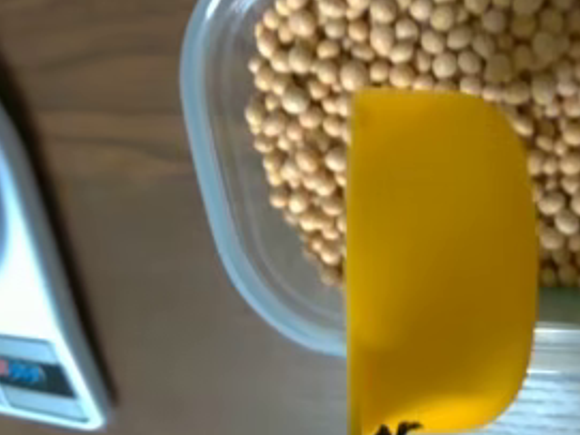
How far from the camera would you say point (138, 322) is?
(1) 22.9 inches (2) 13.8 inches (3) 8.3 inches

2

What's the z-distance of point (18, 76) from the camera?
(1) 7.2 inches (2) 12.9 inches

2

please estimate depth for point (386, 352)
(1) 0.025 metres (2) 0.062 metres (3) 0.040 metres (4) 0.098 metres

4

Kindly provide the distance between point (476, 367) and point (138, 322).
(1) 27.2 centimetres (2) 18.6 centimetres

1

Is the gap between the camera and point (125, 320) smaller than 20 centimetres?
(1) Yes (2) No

2

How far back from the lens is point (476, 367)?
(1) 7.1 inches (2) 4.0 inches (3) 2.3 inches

2

